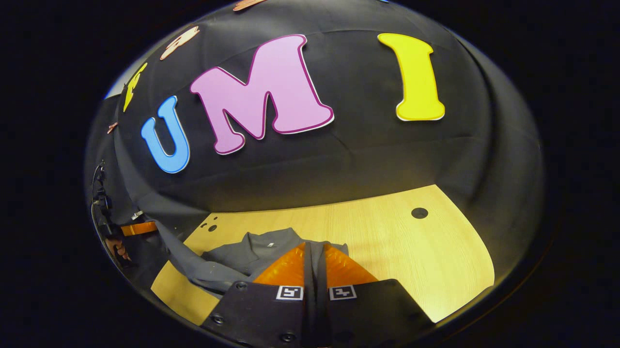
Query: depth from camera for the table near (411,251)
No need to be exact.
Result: ~26 centimetres
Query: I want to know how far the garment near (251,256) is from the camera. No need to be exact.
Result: ~39 centimetres
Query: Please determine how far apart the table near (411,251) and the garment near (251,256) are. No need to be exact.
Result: ~44 centimetres
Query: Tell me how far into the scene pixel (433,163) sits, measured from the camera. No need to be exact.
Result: ~36 centimetres
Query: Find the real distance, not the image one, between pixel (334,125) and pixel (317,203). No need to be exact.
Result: ~31 centimetres
